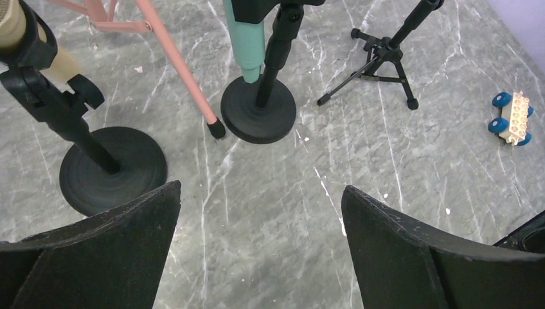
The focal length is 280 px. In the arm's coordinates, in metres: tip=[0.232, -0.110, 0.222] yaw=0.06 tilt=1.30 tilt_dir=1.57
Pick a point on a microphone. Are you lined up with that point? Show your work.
Microphone: at (63, 70)
Going straight down, the gripper lands at: (228, 236)
Offset right in the picture ≈ -0.148 m
Offset up in the picture ≈ 0.100 m
Picture right, in the arm's axes = (cos(yaw), sin(yaw)) = (cos(0.06), sin(0.06)) = (0.998, 0.060)
Picture up, in the arm's axes = (-sin(yaw), cos(yaw)) = (-0.060, 0.998)
Move = offset right × picture right + offset up × picture up = -0.148 × (0.998, 0.060) + 0.100 × (-0.060, 0.998) = (-0.154, 0.091) m
Goal = tip + move = (0.232, -0.110) + (-0.154, 0.091) = (0.078, -0.019) m
Length of the move = √((-0.154)² + 0.091²) = 0.179 m
Lined up (within 0.02 m)? 0.179 ≥ 0.02, so no
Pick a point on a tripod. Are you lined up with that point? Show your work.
Tripod: at (383, 49)
Going straight down, the gripper lands at: (228, 236)
Offset right in the picture ≈ 0.193 m
Offset up in the picture ≈ 0.253 m
Picture right, in the arm's axes = (cos(yaw), sin(yaw)) = (cos(0.06), sin(0.06)) = (0.998, 0.060)
Picture up, in the arm's axes = (-sin(yaw), cos(yaw)) = (-0.060, 0.998)
Move = offset right × picture right + offset up × picture up = 0.193 × (0.998, 0.060) + 0.253 × (-0.060, 0.998) = (0.177, 0.264) m
Goal = tip + move = (0.232, -0.110) + (0.177, 0.264) = (0.409, 0.154) m
Length of the move = √(0.177² + 0.264²) = 0.318 m
Lined up (within 0.02 m)? 0.318 ≥ 0.02, so no
